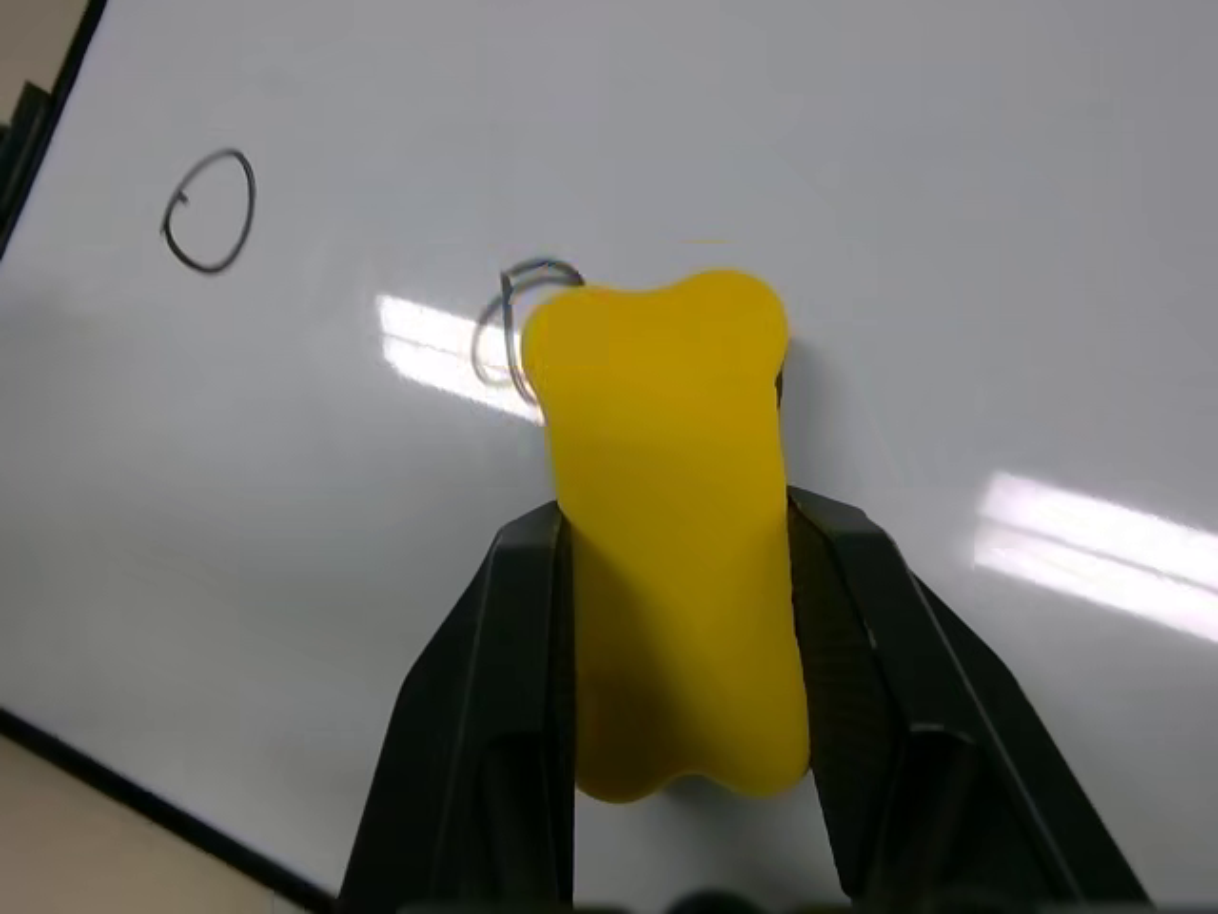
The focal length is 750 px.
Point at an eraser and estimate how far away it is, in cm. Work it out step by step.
Position in the image: (667, 536)
Opposite edges: (651, 290), (677, 778)
Size in pixels = √((677 - 651)² + (778 - 290)²) = 489 px
Physical size ≈ 6.1 cm
Distance = focal length × physical size / size in pixels = 750 × 6.1 / 489 = 9.4 cm
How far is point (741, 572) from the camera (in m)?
0.088
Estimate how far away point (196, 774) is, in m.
0.135
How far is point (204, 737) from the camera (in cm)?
13.6
